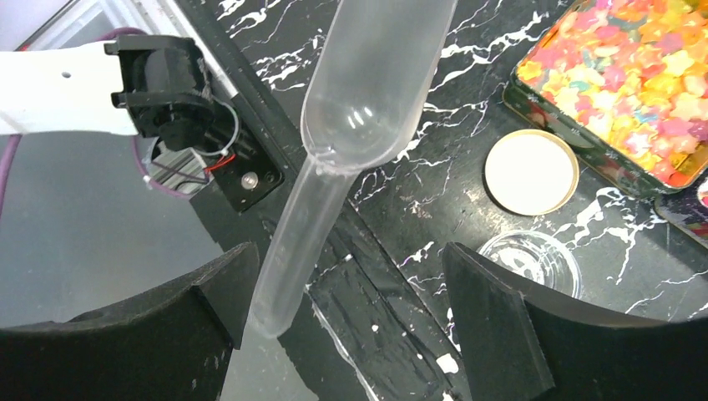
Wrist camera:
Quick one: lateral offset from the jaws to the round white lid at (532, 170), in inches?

Right by 7.1 inches

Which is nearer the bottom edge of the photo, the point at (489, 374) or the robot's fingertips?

The point at (489, 374)

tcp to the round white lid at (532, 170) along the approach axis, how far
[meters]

0.172 meters

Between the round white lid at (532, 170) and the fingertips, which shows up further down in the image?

The fingertips

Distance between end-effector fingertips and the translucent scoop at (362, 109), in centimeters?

7.2 centimeters

